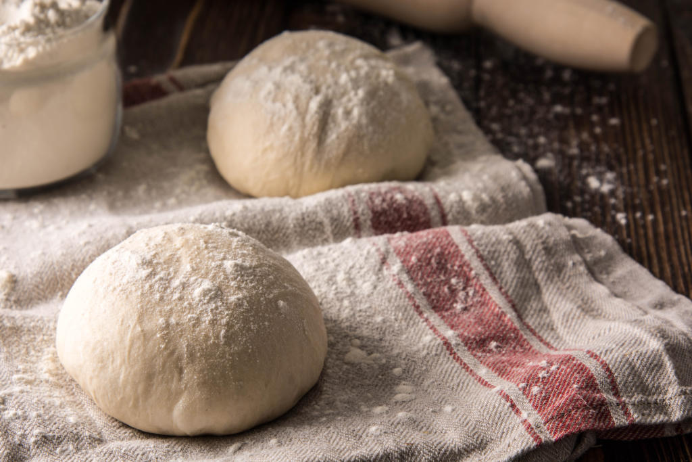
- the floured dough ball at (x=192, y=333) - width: 13.0 cm
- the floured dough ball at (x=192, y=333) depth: 57.5 cm
